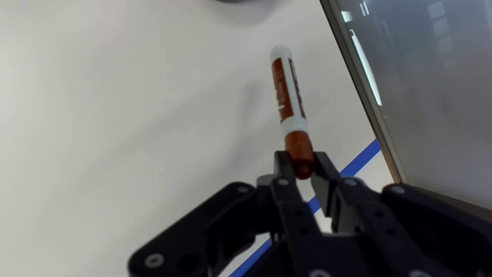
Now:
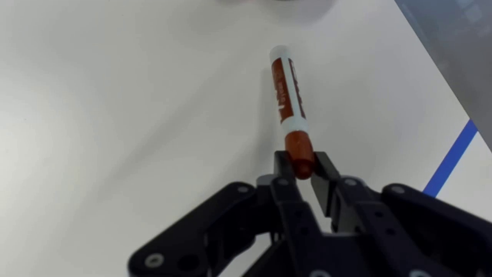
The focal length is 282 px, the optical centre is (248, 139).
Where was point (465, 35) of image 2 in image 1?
[424, 62]
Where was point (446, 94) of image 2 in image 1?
[358, 113]
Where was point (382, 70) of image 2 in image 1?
[304, 82]
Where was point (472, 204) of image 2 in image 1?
hidden
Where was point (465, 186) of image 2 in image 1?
hidden
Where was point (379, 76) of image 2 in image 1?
[300, 86]
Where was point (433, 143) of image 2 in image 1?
[338, 152]
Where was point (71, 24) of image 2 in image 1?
out of view
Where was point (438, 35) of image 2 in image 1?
[402, 57]
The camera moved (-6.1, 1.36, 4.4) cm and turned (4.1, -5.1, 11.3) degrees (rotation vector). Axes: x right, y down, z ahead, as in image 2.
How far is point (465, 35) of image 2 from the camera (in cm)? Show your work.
Same point in image 1: (424, 62)
Lens distortion: small
Without the rotation = (424, 62) rotated by (-4.1, 5.1, -11.3) degrees = (439, 43)
Disparity in x = 439 − 465 = -26 px
Pixels from centre = 439 − 248 = 191 px
Depth = (focal length × move right − pixels from centre × move ahead) / disparity = (282 × (-6.1) − 191 × 4.4) / (-26) = (-1720.2 − 840.4) / (-26) = -2560.6 / (-26) = 98.5 cm
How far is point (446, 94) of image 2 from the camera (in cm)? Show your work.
Same point in image 1: (358, 113)
Lens distortion: small
Without the rotation = (358, 113) rotated by (-4.1, 5.1, -11.3) degrees = (381, 108)
Disparity in x = 381 − 446 = -65 px
Pixels from centre = 381 − 248 = 133 px
Depth = (focal length × move right − pixels from centre × move ahead) / disparity = (282 × (-6.1) − 133 × 4.4) / (-65) = (-1720.2 − 585.2) / (-65) = -2305.4 / (-65) = 35.5 cm
